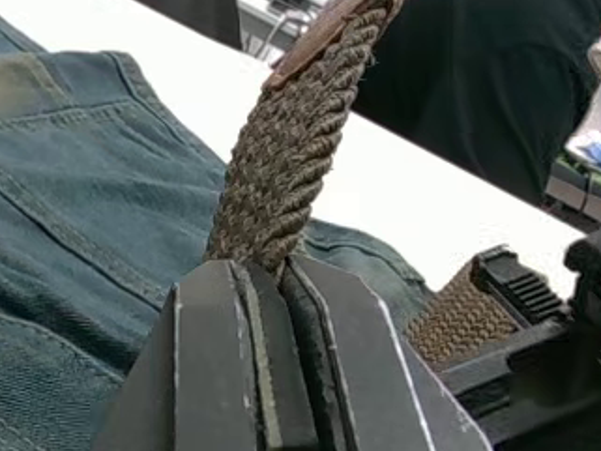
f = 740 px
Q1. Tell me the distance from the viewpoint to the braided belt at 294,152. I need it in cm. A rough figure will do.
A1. Around 11cm.

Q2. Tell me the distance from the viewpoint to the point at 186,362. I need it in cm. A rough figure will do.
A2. Somewhere near 7cm.

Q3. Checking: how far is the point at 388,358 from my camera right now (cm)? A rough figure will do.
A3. Roughly 7cm.

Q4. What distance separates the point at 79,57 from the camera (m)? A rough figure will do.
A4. Its depth is about 0.44m.

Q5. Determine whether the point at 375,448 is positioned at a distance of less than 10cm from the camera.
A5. Yes.

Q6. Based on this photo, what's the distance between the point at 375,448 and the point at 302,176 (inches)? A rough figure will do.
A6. Roughly 2in in a straight line.

